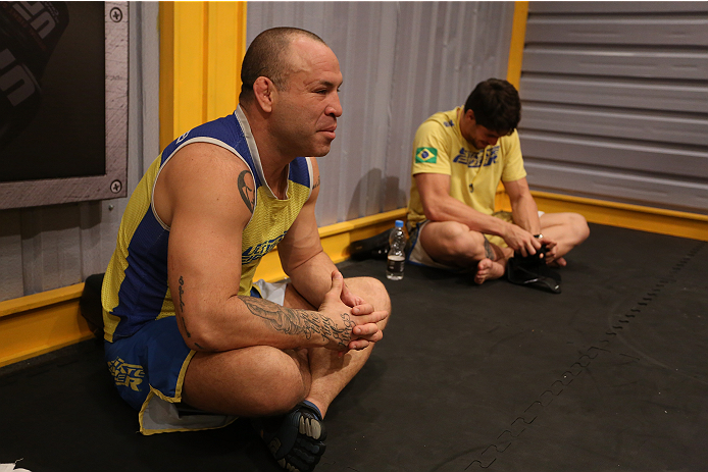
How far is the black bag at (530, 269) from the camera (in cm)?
319.9
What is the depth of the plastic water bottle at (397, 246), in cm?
327.0
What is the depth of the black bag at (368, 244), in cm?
352.9
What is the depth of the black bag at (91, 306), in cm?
216.4
